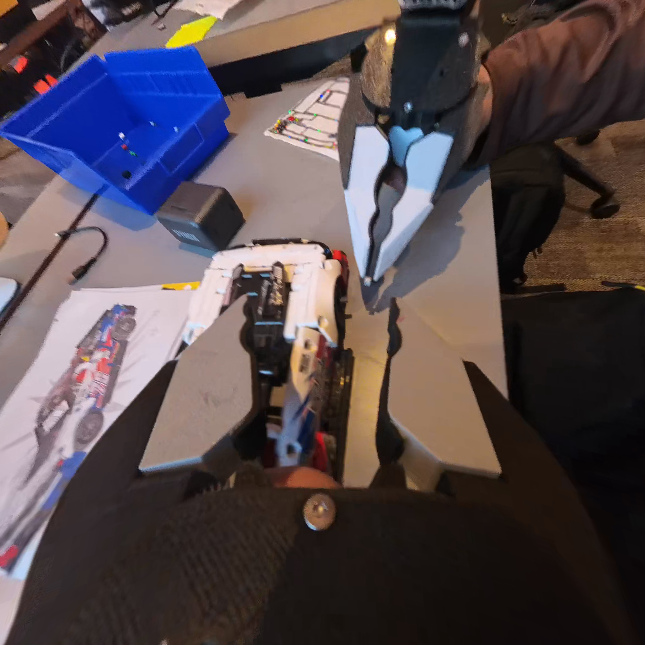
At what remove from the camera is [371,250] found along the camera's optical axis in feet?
0.660

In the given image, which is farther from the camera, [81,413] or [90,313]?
[90,313]

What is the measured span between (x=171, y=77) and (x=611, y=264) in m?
1.246

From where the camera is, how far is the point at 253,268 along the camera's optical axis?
0.741 ft

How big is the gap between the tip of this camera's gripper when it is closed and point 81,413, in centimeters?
26.8

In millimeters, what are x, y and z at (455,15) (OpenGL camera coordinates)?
(78, 181, -159)

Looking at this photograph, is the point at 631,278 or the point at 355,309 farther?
the point at 631,278

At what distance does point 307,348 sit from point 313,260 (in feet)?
0.235

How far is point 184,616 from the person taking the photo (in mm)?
39

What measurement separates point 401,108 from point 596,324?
0.275 m

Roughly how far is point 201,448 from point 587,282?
1.182 metres

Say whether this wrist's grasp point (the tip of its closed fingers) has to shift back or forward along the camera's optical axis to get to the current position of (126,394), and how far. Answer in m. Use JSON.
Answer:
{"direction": "forward", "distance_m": 0.095}

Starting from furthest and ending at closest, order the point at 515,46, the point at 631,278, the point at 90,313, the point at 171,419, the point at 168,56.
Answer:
the point at 631,278 > the point at 168,56 > the point at 90,313 > the point at 515,46 > the point at 171,419

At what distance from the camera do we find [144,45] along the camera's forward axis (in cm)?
49.1

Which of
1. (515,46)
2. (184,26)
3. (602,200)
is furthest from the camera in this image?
(602,200)

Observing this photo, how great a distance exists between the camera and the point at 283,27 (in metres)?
0.385

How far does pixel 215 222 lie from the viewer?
295mm

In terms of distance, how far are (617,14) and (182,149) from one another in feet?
1.476

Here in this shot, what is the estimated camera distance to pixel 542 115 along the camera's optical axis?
241 mm

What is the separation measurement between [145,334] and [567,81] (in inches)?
17.64

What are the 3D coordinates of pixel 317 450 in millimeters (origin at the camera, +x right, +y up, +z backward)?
(-3, -81, -171)

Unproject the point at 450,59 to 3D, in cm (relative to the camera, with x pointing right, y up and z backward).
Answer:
(7.8, 15.9, -16.4)

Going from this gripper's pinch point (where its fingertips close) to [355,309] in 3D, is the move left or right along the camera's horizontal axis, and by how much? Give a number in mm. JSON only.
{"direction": "right", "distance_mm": 30}

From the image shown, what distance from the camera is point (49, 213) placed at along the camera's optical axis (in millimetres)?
472

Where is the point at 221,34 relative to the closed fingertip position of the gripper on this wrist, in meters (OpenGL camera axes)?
(-0.153, 0.423, -0.259)

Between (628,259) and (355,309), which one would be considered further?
(628,259)

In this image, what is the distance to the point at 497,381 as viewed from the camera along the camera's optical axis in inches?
7.48
